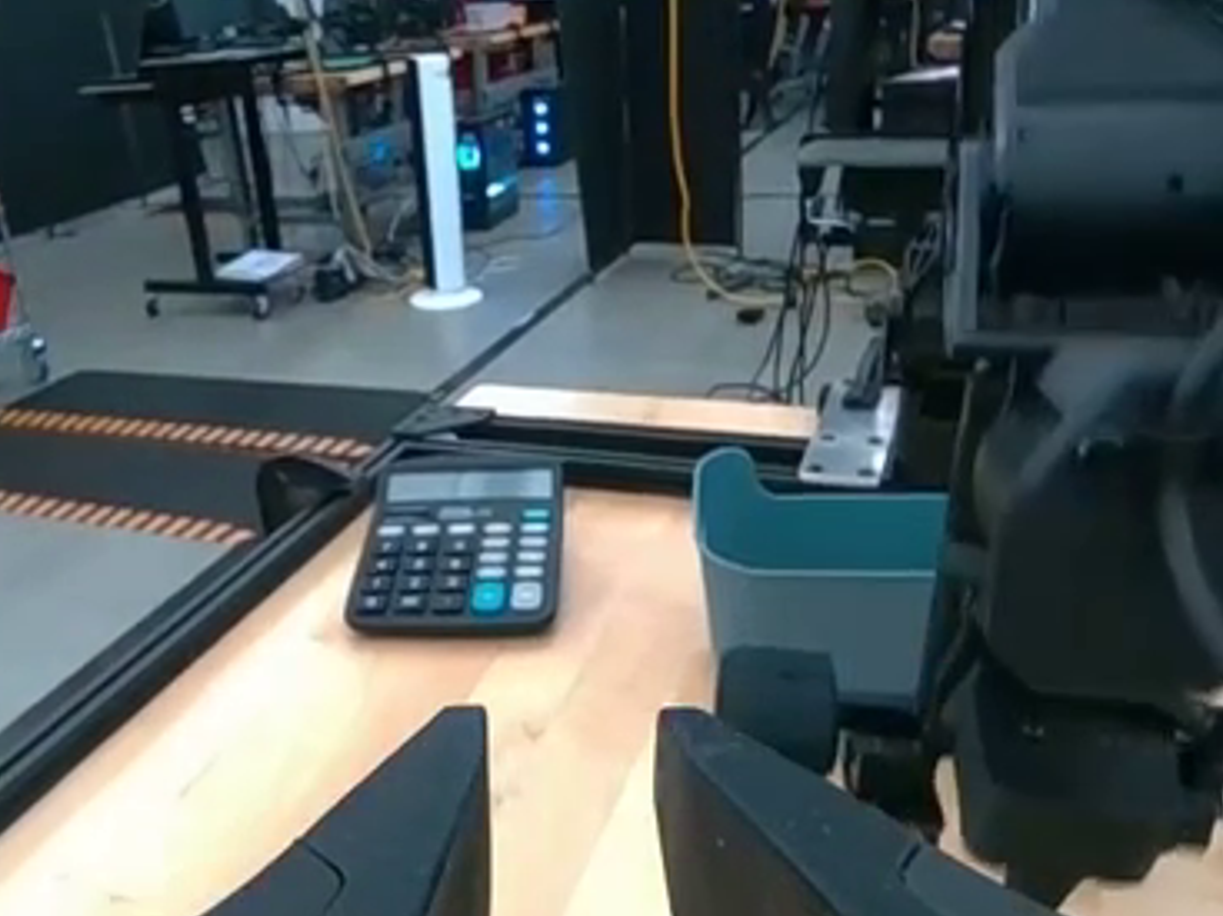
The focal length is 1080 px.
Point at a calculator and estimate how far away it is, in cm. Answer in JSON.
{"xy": [464, 544], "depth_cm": 63.9}
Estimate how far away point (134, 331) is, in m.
4.529
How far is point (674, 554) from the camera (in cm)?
66.1
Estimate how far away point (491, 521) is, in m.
0.655
